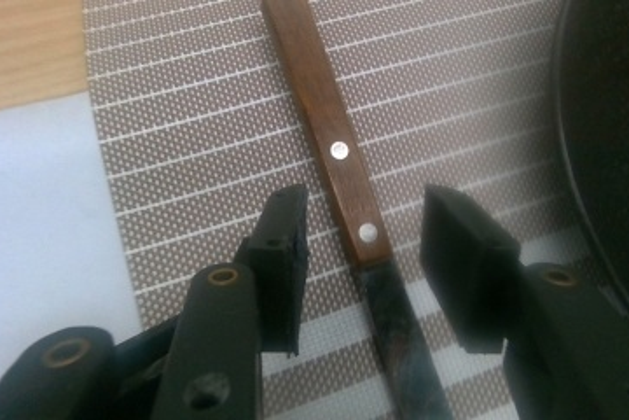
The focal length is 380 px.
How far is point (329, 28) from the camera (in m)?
0.14
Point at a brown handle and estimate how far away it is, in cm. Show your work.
Position in the image: (289, 18)
Edges: (308, 136), (349, 122)
Apparent size = sqrt((349 - 308)^2 + (136 - 122)^2) = 43 px
Real size ≈ 1.4 cm
Depth = focal length * real size / apparent size = 380 * 1.4 / 43 = 12.4 cm
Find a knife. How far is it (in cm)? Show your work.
Position in the image: (420, 399)
Edges: (336, 216), (374, 203)
Apparent size = sqrt((374 - 336)^2 + (216 - 203)^2) = 40 px
Real size ≈ 1.3 cm
Depth = focal length * real size / apparent size = 380 * 1.3 / 40 = 12.3 cm
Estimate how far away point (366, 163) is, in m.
0.13
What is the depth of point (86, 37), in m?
0.14
